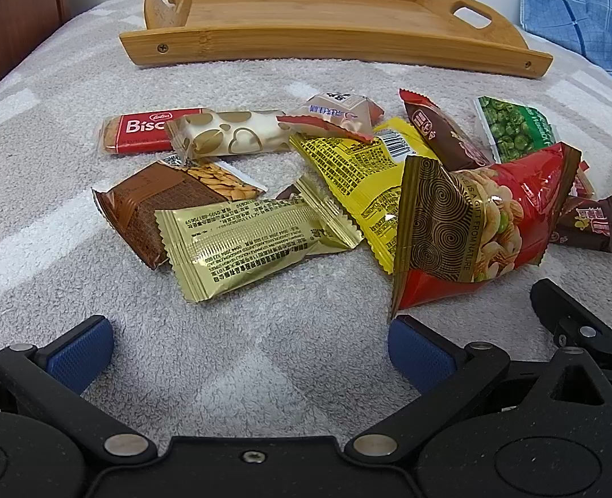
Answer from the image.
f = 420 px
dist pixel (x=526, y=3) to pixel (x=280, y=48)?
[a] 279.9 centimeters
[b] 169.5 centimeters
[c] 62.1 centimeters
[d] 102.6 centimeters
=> c
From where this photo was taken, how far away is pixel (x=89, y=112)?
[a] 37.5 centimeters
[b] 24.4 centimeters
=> b
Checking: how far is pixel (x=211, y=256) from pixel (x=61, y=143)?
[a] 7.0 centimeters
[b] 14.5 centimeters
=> b
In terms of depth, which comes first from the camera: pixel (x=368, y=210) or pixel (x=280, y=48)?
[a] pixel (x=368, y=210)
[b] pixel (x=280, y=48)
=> a
